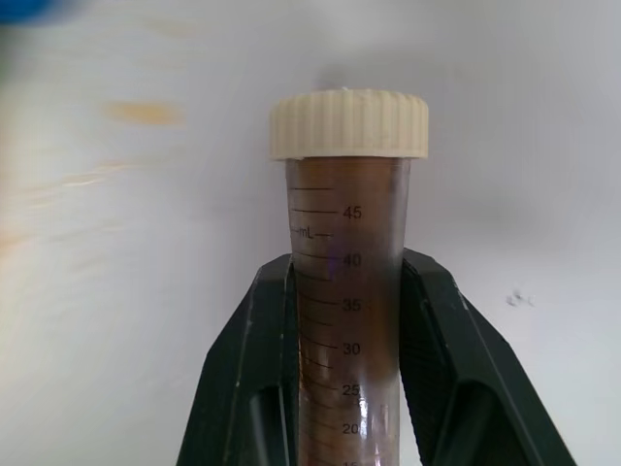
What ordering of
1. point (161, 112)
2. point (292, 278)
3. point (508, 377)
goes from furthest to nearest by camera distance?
point (161, 112)
point (292, 278)
point (508, 377)

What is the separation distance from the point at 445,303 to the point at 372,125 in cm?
3.5

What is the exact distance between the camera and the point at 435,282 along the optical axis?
75 millimetres

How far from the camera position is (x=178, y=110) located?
0.12m

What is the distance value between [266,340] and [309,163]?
0.03 metres

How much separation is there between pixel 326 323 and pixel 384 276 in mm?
16

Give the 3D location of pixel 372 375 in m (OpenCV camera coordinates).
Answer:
(0.014, 0.031, 0.081)

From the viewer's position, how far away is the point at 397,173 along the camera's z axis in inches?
3.02

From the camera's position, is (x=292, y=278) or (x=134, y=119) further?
(x=134, y=119)

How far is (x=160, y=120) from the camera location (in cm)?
12.0

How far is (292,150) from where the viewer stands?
0.07 metres

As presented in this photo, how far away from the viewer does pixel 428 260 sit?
3.31 inches

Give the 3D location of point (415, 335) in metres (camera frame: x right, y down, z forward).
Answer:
(0.021, 0.020, 0.074)

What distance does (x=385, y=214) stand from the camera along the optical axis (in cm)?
7.7

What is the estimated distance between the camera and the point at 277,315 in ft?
0.22

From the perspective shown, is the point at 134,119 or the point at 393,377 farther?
the point at 134,119

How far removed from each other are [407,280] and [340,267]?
0.049 feet

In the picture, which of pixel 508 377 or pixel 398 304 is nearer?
pixel 508 377

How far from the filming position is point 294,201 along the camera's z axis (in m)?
0.08

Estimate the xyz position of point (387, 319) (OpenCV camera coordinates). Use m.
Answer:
(0.017, 0.019, 0.081)

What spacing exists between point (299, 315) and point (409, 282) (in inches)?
0.99

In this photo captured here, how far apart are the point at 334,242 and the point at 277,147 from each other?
0.02 metres

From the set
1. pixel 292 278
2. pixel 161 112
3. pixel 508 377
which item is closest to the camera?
pixel 508 377
